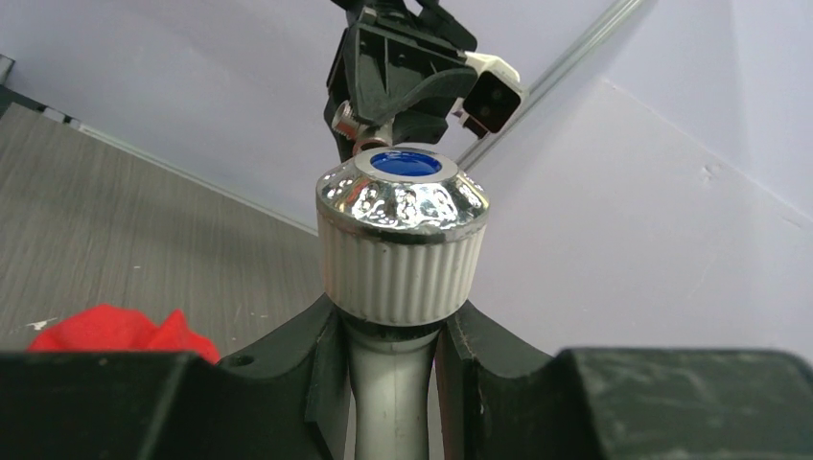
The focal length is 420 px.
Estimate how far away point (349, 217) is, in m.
0.09
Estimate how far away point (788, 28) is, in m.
0.61
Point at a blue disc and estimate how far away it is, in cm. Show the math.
Location: (407, 163)
Endpoints: (371, 159), (441, 166)
Size in the image = sqrt((441 - 371)^2 + (166 - 159)^2) = 70 px
Actual size: about 1.7 cm
Depth = focal length * actual size / size in the image = 420 * 1.7 / 70 = 10.2 cm
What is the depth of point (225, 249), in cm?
61.5
